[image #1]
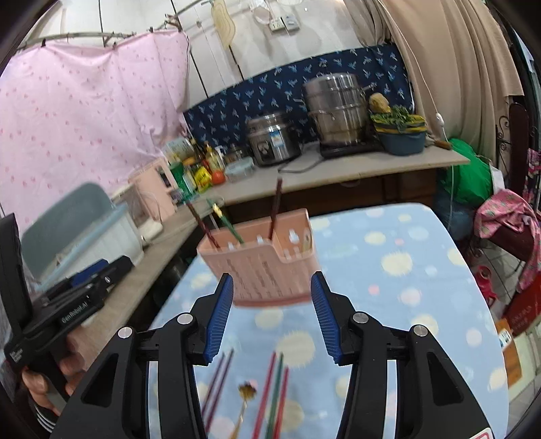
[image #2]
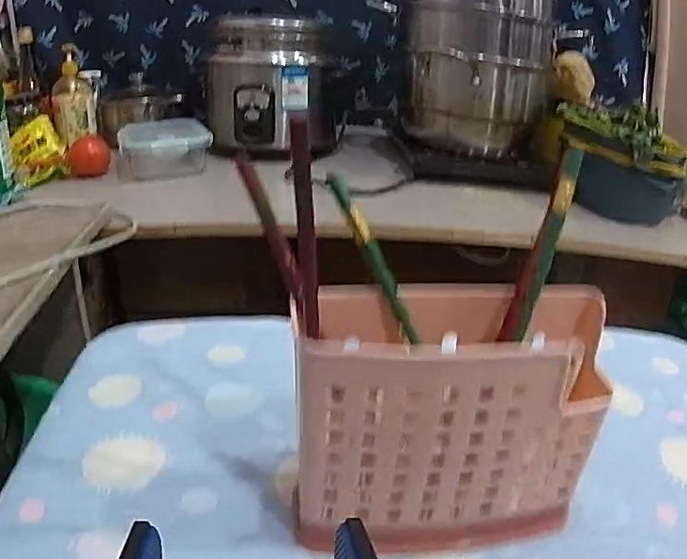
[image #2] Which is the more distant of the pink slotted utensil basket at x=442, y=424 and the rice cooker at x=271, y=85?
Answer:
The rice cooker
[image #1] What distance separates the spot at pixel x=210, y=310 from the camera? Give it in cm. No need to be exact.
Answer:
8 cm
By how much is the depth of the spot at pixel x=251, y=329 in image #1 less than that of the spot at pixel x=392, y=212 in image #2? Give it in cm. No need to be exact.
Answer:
46 cm
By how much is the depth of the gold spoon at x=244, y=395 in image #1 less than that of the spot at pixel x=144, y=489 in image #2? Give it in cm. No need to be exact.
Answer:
13 cm
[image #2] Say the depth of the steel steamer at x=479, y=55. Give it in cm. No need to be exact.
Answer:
87 cm
